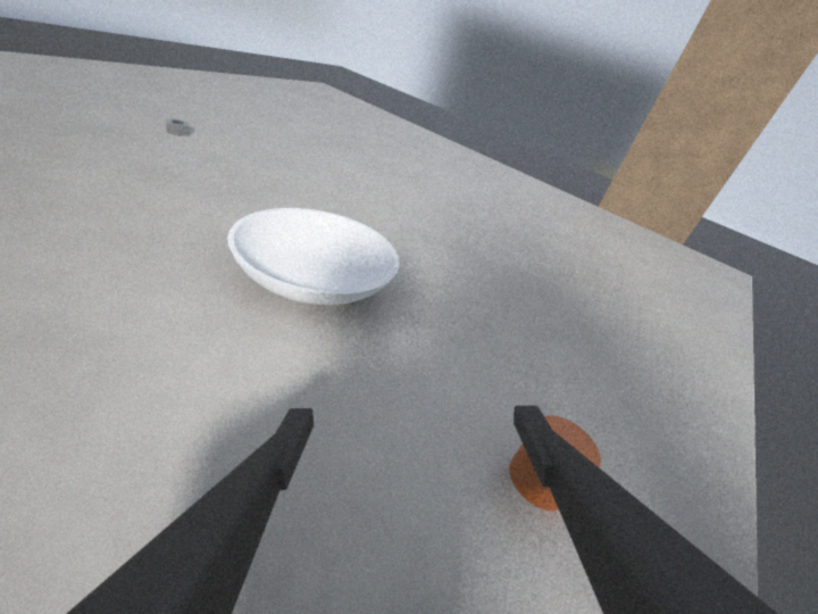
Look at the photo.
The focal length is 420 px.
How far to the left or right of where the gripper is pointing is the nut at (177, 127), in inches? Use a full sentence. The lateral shift required before the jaws line up with the nut at (177, 127) is 9.1 inches to the left.
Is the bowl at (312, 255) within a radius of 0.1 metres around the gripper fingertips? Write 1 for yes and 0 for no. 0
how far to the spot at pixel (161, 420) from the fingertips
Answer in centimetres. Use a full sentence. The gap between the jaw tips and the spot at pixel (161, 420) is about 10.4 centimetres.
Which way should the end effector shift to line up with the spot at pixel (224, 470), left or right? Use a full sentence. Compared with the jaws, the spot at pixel (224, 470) is off to the left.
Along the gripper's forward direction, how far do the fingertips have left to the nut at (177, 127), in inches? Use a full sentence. The forward offset of the nut at (177, 127) from the gripper's fingertips along the tool axis is 12.4 inches.
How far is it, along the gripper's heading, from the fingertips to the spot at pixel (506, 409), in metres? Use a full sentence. Along the gripper's pointing direction, the spot at pixel (506, 409) lies ahead of the fingertips by 0.075 metres.
